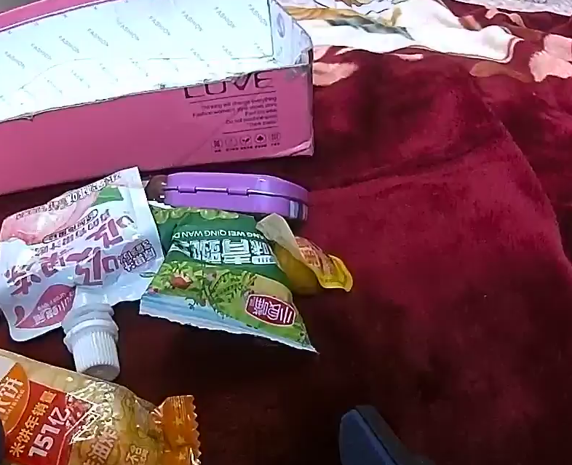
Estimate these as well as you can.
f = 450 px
The 3D distance between the white peach drink pouch at x=70, y=262 and the dark red blanket at x=499, y=305 comes to 6.1 in.
From where the picture was taken, the dark red blanket at x=499, y=305 is about 5.6 in away.
The camera is separated from the green pea snack bag at x=223, y=284 by 5.4 in.
The small yellow packet at x=310, y=265 has a depth from the camera of 6.1 in.
The camera sees the surface at x=394, y=325 at a depth of 5.8 in.
The orange rice-cracker pack at x=64, y=463 has a depth from the camera of 3.7 in.
Between the pink cardboard box at x=99, y=145 and the surface at x=394, y=325, the distance is 6.7 in.
The 3D distance between the purple flat case at x=231, y=193 and the surface at x=530, y=320 comes to 4.8 in.
